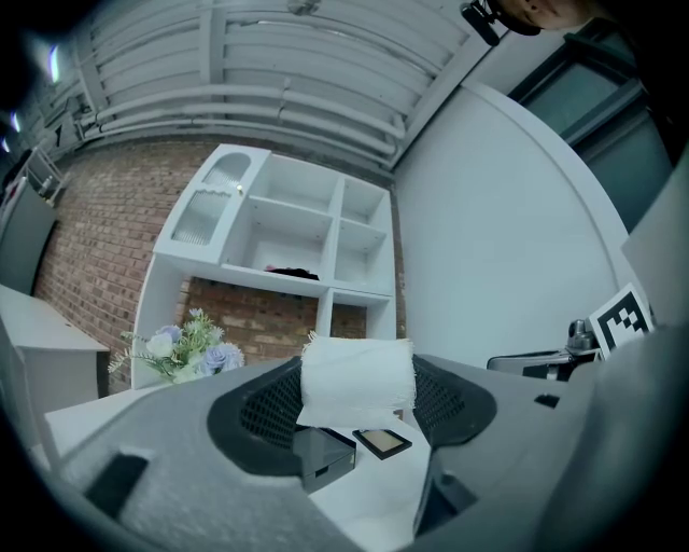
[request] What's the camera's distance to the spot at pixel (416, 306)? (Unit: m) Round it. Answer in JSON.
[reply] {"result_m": 0.96}
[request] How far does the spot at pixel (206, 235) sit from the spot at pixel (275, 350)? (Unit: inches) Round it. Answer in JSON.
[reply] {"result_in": 23}
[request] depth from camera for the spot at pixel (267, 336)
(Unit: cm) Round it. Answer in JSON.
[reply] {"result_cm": 71}
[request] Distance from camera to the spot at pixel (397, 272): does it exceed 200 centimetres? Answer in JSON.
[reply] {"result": false}
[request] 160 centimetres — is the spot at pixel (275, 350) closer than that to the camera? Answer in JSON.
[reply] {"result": true}
